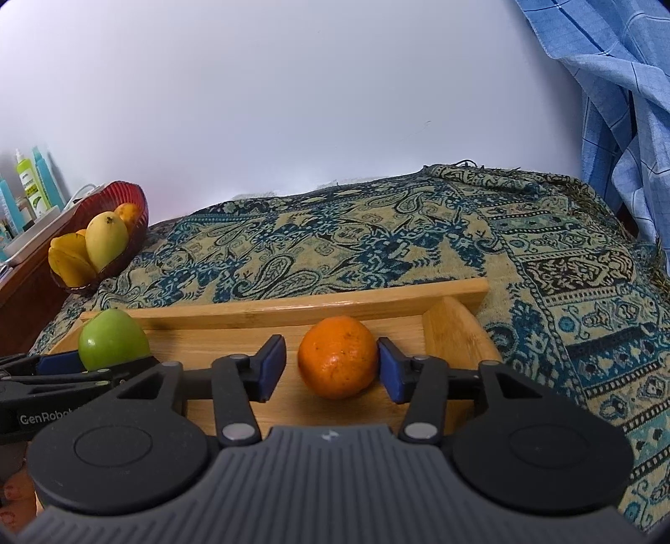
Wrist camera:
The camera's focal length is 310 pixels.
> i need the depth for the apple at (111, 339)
About 174 millimetres from the camera.
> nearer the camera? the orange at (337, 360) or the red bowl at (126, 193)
Looks like the orange.
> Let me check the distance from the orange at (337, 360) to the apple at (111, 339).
It comes to 160 millimetres.
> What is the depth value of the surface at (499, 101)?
Roughly 414 millimetres.
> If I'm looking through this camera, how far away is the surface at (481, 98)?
The camera is 417 millimetres from the surface at (481, 98).
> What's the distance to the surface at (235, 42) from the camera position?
About 405 millimetres from the camera.
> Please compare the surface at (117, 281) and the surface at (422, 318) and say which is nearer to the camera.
The surface at (422, 318) is nearer.
